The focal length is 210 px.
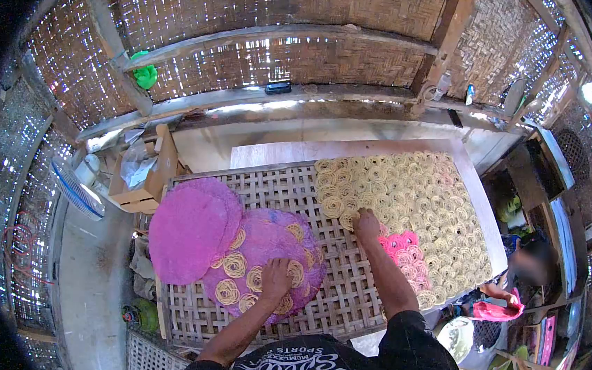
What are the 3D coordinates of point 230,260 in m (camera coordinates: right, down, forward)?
(-0.206, 0.234, 0.615)

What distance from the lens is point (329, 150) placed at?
865 mm

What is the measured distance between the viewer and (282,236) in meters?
0.656

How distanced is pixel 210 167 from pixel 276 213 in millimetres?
606

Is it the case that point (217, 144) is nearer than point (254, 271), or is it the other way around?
point (254, 271)

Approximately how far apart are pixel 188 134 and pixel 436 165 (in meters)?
1.121

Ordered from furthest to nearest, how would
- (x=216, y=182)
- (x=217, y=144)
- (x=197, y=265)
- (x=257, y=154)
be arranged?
(x=217, y=144)
(x=257, y=154)
(x=216, y=182)
(x=197, y=265)

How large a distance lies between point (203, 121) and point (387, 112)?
857 mm

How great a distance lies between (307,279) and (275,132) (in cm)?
62.9

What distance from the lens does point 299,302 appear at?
1.857 ft

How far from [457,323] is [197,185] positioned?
1.670 metres

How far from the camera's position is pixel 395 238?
0.652 m

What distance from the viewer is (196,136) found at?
35.16 inches

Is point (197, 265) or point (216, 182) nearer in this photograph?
point (197, 265)

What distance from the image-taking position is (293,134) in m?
0.966

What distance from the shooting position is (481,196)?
74.2cm

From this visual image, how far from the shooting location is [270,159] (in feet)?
2.751

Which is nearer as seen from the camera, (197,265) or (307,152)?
(197,265)

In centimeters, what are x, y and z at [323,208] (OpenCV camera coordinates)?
(9.5, 7.9, 72.0)

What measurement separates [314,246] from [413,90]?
2.803 feet

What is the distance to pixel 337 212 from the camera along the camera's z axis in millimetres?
711

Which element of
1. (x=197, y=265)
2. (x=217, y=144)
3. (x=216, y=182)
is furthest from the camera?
(x=217, y=144)

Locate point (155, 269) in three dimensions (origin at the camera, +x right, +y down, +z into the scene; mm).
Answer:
(-495, 292, 585)
